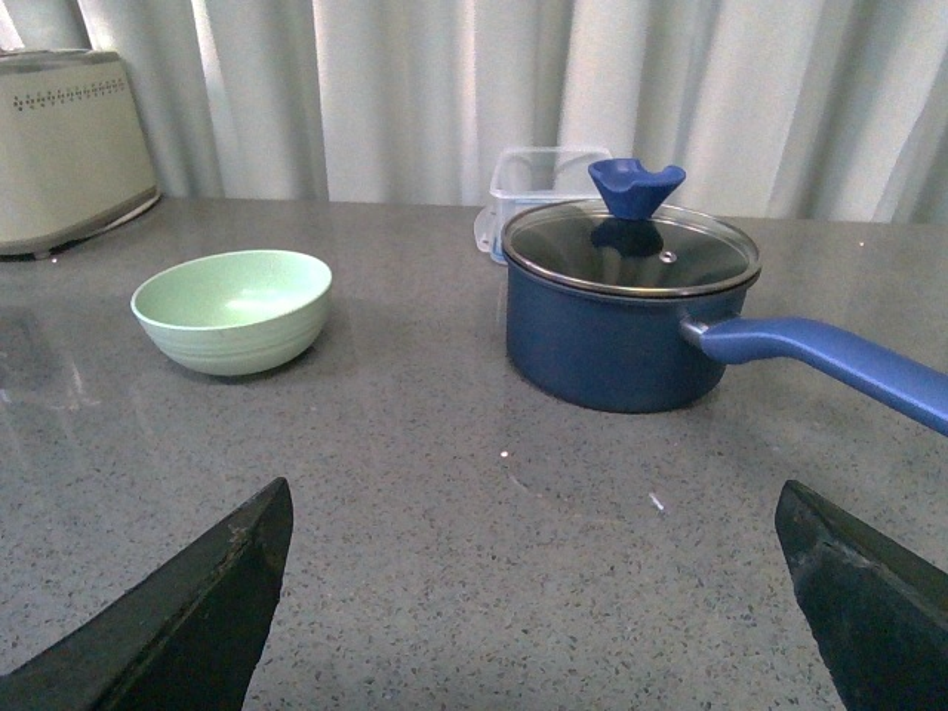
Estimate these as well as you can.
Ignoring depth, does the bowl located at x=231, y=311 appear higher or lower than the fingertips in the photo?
Higher
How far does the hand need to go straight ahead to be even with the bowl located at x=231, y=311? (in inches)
~13.5 inches
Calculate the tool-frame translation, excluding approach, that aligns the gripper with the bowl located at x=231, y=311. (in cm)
Left by 20.0 centimetres; down by 12.7 centimetres
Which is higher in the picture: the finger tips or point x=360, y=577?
The finger tips
